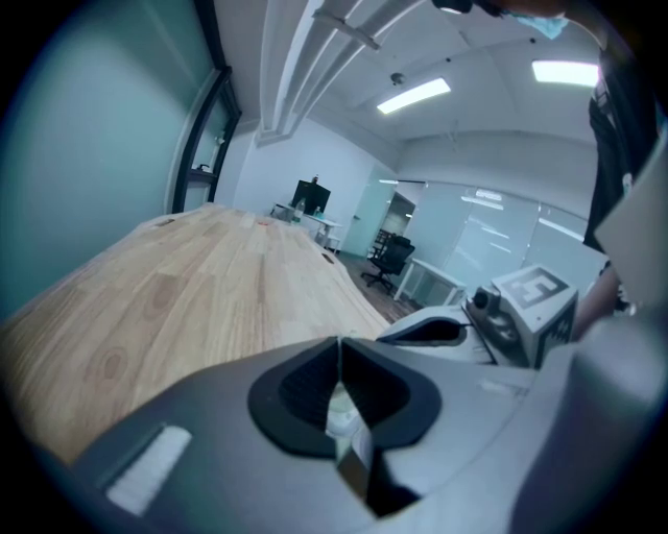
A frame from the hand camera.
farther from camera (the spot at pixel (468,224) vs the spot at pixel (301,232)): The spot at pixel (468,224).
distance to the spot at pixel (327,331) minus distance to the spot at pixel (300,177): -2.6 m.
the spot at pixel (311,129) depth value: 2.6 m.
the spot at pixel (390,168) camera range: 3.7 m.
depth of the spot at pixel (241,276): 0.3 m.
